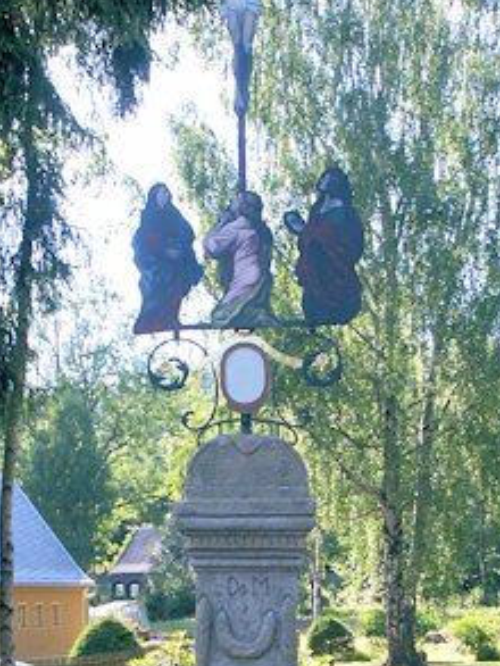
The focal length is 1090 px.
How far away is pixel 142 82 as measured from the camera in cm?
985

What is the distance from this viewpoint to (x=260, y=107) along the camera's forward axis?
21.5 m

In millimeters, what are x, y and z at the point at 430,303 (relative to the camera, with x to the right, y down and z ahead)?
(3419, -540, 20822)

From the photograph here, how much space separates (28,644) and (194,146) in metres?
17.4

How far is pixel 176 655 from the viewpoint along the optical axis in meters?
12.5

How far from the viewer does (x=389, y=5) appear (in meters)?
21.5

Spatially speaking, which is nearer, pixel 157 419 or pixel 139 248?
pixel 139 248

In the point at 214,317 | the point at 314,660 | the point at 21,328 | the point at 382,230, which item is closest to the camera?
the point at 214,317

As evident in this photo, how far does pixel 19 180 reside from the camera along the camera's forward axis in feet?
35.3

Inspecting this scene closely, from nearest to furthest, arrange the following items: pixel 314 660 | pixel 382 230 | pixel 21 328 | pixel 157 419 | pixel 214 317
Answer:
pixel 214 317 < pixel 21 328 < pixel 314 660 < pixel 382 230 < pixel 157 419

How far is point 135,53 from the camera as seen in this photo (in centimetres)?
952

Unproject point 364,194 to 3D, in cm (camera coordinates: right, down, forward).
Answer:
(214, -256, 2073)

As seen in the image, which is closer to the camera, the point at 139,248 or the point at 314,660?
the point at 139,248

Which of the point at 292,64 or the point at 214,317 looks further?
the point at 292,64

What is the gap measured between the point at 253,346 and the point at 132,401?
45.2 m

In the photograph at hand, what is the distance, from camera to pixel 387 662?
23751 mm

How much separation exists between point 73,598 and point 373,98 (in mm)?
20123

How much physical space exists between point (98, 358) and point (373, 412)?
19.5 meters

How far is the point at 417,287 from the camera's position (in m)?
21.1

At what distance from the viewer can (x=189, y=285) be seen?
565 centimetres

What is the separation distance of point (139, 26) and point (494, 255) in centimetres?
1360

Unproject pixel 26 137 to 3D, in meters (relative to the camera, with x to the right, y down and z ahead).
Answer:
(-1.69, -1.46, 8.36)

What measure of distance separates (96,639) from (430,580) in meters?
8.29
